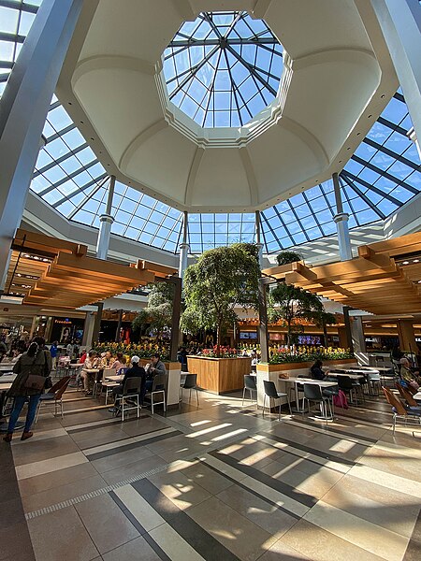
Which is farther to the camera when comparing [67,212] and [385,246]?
[67,212]

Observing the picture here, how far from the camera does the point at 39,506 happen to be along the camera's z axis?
7.94 feet

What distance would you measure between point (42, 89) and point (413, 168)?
13.7 m

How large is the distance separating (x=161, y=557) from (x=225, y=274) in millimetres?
6870

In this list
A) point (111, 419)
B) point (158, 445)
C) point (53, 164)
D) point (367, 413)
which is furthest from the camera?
point (53, 164)

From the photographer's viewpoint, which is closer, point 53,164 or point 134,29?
point 134,29

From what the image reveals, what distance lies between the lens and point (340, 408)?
652 cm

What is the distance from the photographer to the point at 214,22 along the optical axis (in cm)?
1188

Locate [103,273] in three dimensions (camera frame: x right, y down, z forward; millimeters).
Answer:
(-2282, -150, 5254)

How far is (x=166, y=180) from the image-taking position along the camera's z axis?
1606cm

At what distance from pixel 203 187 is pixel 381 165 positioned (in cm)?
1018

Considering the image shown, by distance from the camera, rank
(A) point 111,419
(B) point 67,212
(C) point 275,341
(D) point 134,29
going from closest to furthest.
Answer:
(A) point 111,419 < (D) point 134,29 < (B) point 67,212 < (C) point 275,341

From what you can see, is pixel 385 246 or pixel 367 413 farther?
pixel 367 413

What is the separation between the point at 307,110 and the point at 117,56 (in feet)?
27.7

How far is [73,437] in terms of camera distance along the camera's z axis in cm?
414

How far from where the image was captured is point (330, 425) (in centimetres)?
507

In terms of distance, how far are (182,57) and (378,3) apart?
36.2ft

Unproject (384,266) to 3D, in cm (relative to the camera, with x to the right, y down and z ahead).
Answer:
(324, -27, 460)

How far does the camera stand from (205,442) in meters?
4.05

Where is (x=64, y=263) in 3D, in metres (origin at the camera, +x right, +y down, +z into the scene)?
(-2.72, -0.32, 4.59)

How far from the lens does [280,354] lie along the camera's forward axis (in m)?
7.25

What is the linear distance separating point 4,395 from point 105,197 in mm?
14307

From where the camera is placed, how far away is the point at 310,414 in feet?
18.9
